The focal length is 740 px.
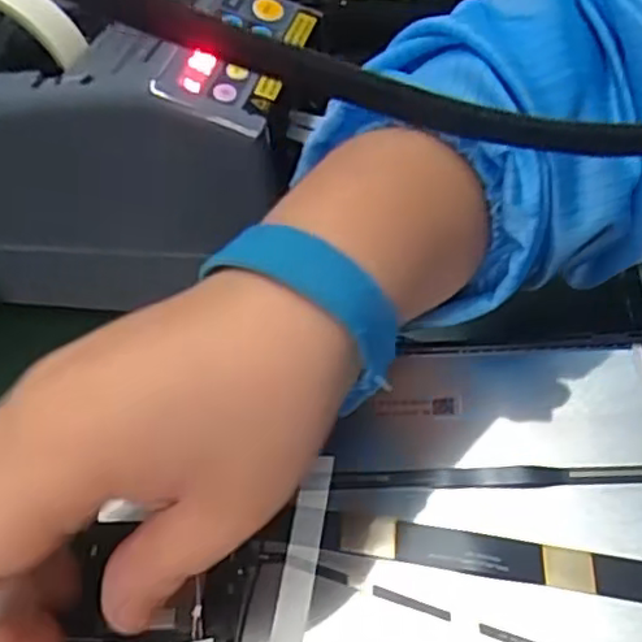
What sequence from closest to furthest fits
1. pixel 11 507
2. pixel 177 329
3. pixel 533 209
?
pixel 11 507, pixel 177 329, pixel 533 209

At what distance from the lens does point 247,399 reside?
186mm

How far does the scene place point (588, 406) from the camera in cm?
24.8

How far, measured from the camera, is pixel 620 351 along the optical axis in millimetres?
261

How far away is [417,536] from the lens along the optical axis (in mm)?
224

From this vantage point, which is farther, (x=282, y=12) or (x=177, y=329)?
(x=282, y=12)

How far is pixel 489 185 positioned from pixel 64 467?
0.518ft

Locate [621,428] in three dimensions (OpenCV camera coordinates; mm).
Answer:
(102, 36, 239)

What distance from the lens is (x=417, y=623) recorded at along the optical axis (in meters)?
0.206

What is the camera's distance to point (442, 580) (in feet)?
0.701

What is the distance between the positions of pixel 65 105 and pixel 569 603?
0.283m

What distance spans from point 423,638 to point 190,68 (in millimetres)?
249

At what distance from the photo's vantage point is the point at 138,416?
6.95 inches

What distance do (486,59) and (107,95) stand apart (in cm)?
16.4

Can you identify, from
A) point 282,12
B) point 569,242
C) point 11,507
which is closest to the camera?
point 11,507

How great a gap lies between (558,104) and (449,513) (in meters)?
0.142

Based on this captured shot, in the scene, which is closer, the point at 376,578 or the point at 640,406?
the point at 376,578

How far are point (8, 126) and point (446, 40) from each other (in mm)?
201

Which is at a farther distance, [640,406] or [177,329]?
[640,406]

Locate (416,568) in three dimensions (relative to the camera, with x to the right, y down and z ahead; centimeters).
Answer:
(2.9, 7.5, 21.7)

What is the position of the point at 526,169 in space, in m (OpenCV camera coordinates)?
(0.068, -0.049, 0.244)

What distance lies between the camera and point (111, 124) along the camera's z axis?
0.341 metres

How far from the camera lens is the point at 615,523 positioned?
216mm
